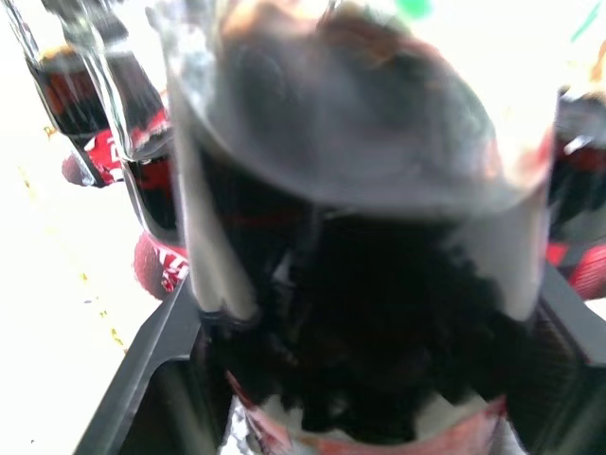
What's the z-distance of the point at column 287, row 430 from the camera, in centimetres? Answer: 6.3 cm
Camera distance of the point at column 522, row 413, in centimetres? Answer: 6.4 cm
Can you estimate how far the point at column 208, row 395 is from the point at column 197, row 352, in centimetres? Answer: 0.9 cm
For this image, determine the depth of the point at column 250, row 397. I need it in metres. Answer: 0.064 m
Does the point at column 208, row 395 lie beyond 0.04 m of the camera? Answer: yes
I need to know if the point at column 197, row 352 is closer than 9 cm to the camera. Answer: yes
